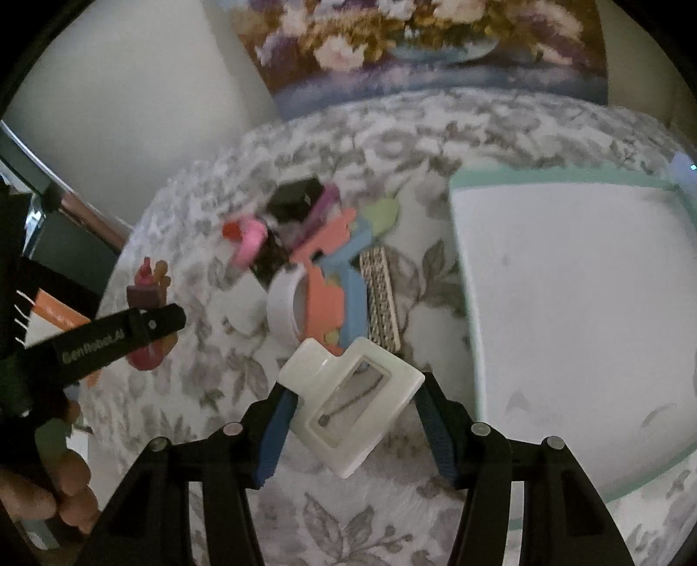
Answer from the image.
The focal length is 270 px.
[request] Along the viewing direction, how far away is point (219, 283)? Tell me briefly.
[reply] Depth: 27 centimetres.
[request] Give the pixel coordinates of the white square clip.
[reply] (353, 400)
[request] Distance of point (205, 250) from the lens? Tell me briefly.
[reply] Roughly 31 centimetres from the viewpoint.
